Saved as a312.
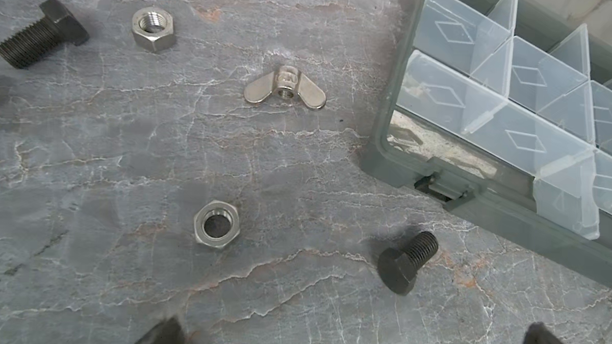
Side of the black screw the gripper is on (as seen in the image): left
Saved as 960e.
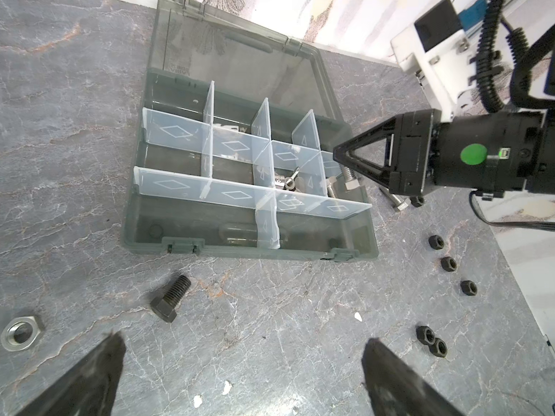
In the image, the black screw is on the left.
